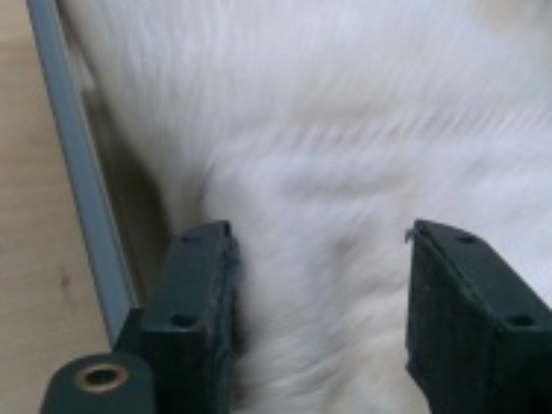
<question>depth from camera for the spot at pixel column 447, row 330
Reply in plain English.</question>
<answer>The depth at the spot at pixel column 447, row 330 is 8.5 centimetres.</answer>
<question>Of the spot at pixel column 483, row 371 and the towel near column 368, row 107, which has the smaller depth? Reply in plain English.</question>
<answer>The spot at pixel column 483, row 371 and the towel near column 368, row 107 differ in depth, and the closer of them is the spot at pixel column 483, row 371.</answer>
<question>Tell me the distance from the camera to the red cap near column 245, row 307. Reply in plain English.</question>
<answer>I don't see a red cap.</answer>
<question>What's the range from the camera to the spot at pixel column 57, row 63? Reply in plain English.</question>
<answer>The depth at the spot at pixel column 57, row 63 is 11.5 centimetres.</answer>
